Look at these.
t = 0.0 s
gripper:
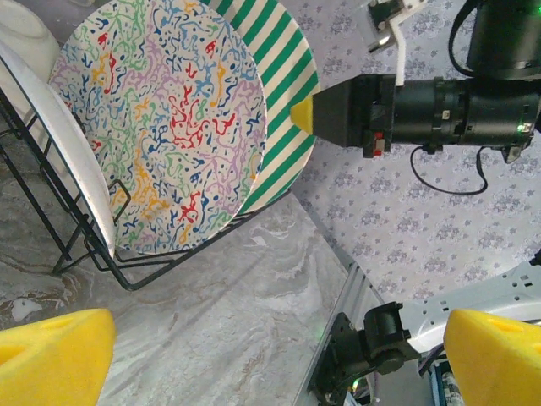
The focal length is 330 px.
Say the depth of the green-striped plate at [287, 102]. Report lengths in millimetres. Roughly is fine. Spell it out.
three hundred thirty millimetres
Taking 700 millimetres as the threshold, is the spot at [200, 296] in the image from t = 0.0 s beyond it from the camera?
no
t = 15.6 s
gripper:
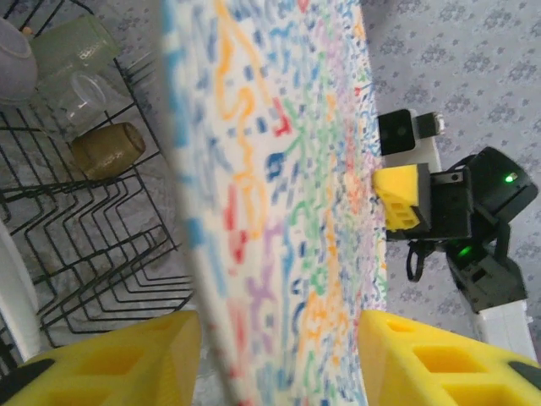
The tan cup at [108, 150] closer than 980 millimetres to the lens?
yes
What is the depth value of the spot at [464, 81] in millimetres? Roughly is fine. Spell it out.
six hundred eighty-five millimetres
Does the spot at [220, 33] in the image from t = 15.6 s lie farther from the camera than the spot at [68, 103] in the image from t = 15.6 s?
no
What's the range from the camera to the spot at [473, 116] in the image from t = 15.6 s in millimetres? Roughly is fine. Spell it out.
six hundred ninety-one millimetres
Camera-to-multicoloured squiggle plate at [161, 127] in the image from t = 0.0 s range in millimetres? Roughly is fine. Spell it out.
three hundred twenty-nine millimetres
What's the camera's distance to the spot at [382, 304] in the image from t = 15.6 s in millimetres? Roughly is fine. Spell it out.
two hundred twenty-one millimetres
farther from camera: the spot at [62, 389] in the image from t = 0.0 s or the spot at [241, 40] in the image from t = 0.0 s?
the spot at [241, 40] in the image from t = 0.0 s
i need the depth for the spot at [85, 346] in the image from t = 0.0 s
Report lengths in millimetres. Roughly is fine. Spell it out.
eighty-one millimetres
